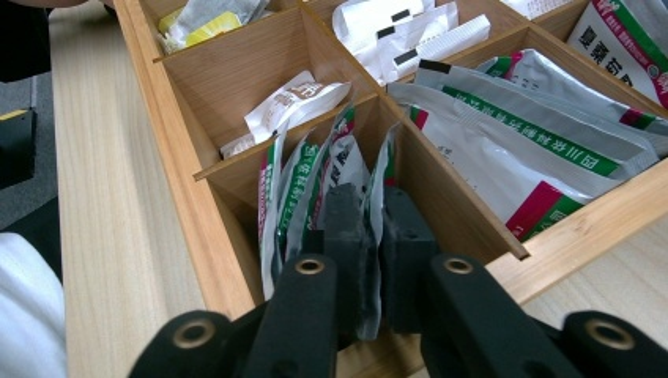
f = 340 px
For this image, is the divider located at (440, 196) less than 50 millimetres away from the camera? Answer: Nope
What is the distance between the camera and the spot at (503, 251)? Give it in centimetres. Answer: 9.3 centimetres
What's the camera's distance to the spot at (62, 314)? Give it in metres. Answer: 0.216 metres
